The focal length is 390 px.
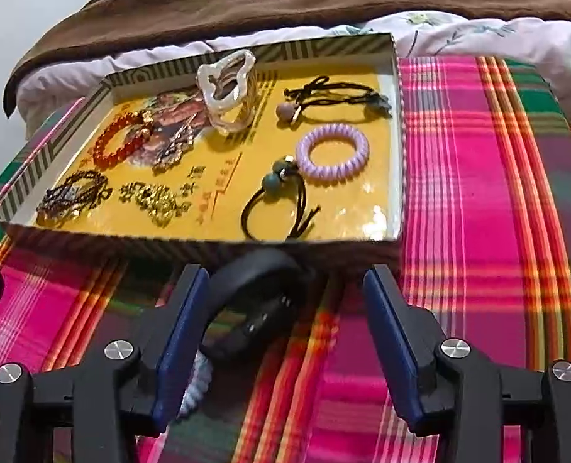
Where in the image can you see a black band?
(251, 310)

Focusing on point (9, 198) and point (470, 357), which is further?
point (9, 198)

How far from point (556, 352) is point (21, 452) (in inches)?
8.03

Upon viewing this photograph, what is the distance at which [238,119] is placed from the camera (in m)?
0.304

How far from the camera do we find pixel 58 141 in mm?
338

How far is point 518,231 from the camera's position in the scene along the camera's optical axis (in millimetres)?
196

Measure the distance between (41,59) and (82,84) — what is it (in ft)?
0.541

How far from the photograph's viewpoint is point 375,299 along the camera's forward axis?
0.342 feet

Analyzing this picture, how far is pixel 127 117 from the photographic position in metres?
0.364

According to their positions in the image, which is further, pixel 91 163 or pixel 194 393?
pixel 91 163

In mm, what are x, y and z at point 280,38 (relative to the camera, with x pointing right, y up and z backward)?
(-8, 290, -530)

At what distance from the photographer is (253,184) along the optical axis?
26.6cm

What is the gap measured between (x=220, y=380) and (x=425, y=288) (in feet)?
0.376

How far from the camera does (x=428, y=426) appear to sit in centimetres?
6.9

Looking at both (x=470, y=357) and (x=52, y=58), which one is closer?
(x=470, y=357)

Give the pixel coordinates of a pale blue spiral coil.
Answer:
(195, 388)

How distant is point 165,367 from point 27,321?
228 mm

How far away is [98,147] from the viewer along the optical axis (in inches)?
13.29

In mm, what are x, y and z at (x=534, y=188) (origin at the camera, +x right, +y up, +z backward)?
(159, 22, -210)
